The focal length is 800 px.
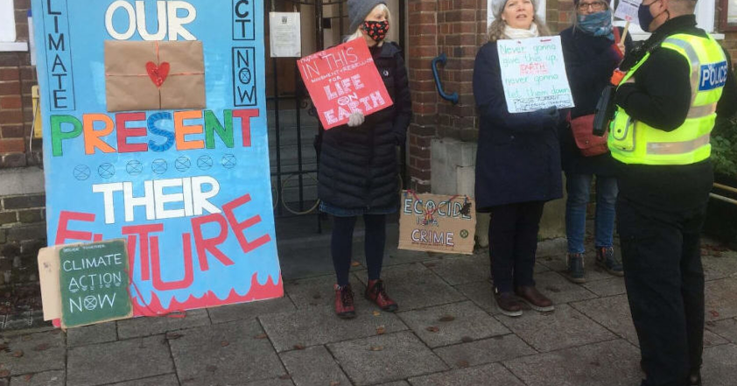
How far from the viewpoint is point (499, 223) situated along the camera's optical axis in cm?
468

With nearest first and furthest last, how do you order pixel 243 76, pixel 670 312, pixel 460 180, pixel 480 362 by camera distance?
pixel 670 312 → pixel 480 362 → pixel 243 76 → pixel 460 180

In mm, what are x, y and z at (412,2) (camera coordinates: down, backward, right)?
(-1482, -6199, 343)

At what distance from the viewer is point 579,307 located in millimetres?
4831

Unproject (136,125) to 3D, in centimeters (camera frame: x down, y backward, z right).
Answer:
(-38, -459, -132)

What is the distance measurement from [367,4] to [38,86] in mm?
2131

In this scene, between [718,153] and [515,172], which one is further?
[718,153]

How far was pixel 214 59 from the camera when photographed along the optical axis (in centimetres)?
470

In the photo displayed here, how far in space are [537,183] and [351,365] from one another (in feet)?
4.90

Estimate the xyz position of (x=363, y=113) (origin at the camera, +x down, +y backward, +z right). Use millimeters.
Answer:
(-443, -4453, -27)

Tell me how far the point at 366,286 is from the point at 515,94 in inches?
63.8

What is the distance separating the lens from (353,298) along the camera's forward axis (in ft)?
15.6

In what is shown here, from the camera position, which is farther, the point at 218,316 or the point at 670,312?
the point at 218,316

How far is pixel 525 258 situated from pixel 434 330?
0.75 meters

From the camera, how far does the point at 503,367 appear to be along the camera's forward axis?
401 cm

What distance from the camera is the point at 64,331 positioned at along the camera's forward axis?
4517 mm

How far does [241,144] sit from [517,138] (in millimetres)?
1640

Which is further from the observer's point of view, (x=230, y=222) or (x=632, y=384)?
(x=230, y=222)

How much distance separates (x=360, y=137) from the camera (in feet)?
14.8

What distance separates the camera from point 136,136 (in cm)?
460

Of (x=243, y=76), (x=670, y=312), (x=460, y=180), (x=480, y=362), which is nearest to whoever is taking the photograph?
(x=670, y=312)

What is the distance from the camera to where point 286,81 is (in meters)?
10.2

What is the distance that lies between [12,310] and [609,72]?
3.91m
